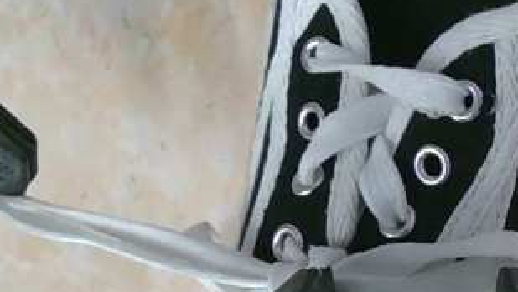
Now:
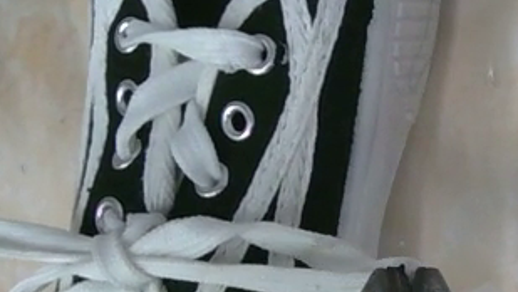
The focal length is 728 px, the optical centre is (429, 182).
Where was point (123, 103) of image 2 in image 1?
[307, 126]
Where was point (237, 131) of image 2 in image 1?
[429, 175]
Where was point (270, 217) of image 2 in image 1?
[458, 267]
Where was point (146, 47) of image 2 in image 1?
[337, 74]
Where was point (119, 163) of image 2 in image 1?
[300, 189]
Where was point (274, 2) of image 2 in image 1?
[486, 49]
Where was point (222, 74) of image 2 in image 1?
[420, 115]
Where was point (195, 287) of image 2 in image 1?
out of view
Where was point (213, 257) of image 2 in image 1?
out of view
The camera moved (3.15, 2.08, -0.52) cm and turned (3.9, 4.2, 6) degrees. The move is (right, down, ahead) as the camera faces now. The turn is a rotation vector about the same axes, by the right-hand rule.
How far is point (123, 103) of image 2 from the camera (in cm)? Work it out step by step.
Match in image 1: (307, 126)
Lens distortion: small
Without the rotation = (307, 126) rotated by (-3.9, -4.2, -6) degrees = (249, 191)
Parallax in x = 249 - 123 = 126 px
Pixels from centre = 249 - 429 = -180 px
Depth = (focal length * move right - pixels from centre * move ahead) / parallax = (728 * 3.15 - (-180) * (-0.52)) / 126 = (2293.2 - 93.6) / 126 = 2199.6 / 126 = 17.5 cm
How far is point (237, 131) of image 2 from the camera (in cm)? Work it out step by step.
Match in image 1: (429, 175)
Lens distortion: small
Without the rotation = (429, 175) rotated by (-3.9, -4.2, -6) degrees = (377, 227)
Parallax in x = 377 - 237 = 140 px
Pixels from centre = 377 - 429 = -52 px
Depth = (focal length * move right - pixels from centre * move ahead) / parallax = (728 * 3.15 - (-52) * (-0.52)) / 140 = (2293.2 - 27.04) / 140 = 2266.16 / 140 = 16.2 cm
